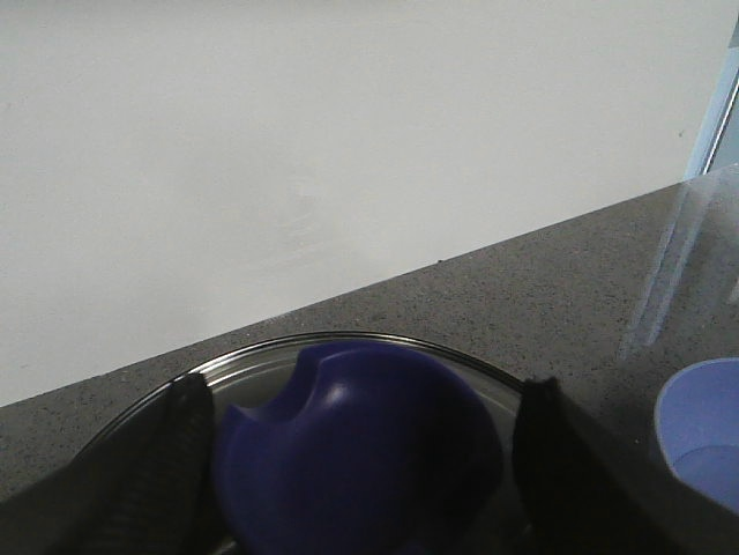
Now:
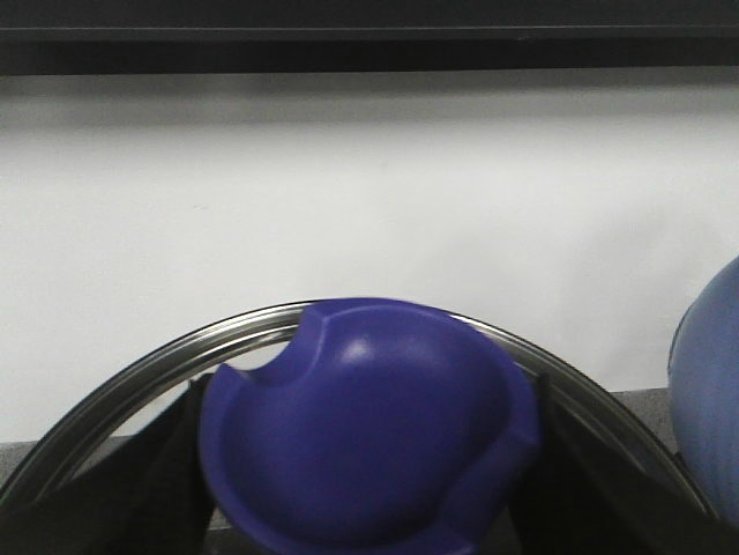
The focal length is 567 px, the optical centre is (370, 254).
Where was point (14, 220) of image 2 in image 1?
out of view
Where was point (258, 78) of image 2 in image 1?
out of view
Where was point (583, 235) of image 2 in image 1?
[131, 126]
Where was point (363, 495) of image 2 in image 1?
moved
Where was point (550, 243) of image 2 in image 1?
[83, 143]
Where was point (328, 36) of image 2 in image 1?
out of view
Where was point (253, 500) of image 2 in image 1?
on the gripper
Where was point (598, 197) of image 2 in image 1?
[131, 68]
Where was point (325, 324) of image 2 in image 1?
moved
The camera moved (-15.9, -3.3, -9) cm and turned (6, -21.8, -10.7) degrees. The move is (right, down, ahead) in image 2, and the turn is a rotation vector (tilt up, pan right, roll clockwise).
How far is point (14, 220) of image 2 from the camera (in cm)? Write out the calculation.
In image 1: out of view, so can't triangulate
Estimated depth ≈ 38.3 cm
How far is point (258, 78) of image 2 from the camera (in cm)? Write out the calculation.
In image 1: out of view, so can't triangulate
Estimated depth ≈ 36.4 cm
